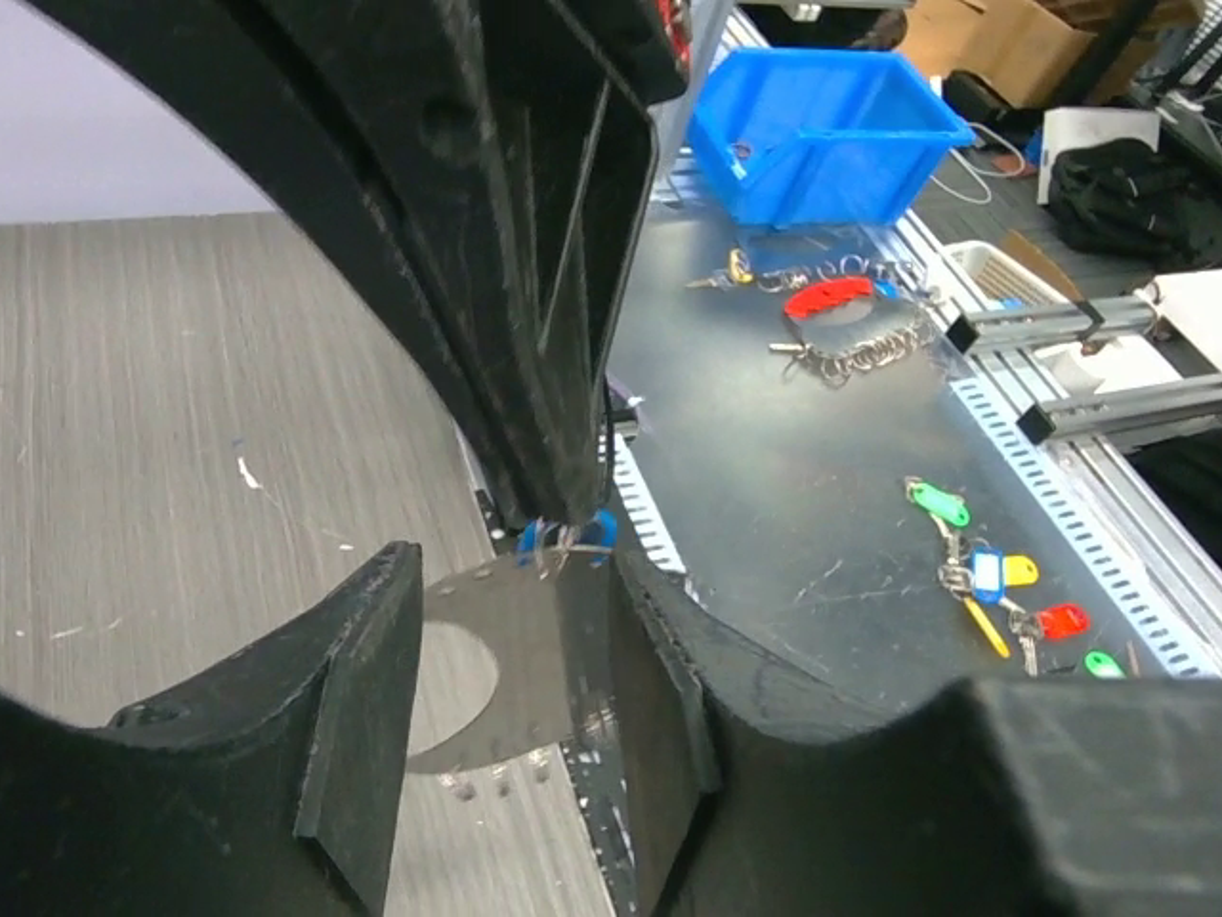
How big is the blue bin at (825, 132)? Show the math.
Actual size ≈ 27.6 cm
Opposite edges: (688, 138), (972, 138)
Size in the image = 972 − 688 = 284 px
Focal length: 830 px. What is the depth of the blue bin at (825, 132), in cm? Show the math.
Depth = focal length × actual size ÷ size in the image = 830 × 27.6 ÷ 284 = 80.7 cm
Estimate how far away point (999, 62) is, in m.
2.82
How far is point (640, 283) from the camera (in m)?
0.76
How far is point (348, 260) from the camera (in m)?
0.13
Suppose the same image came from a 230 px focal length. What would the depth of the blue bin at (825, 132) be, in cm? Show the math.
Depth = focal length × actual size ÷ size in the image = 230 × 27.6 ÷ 284 = 22.4 cm
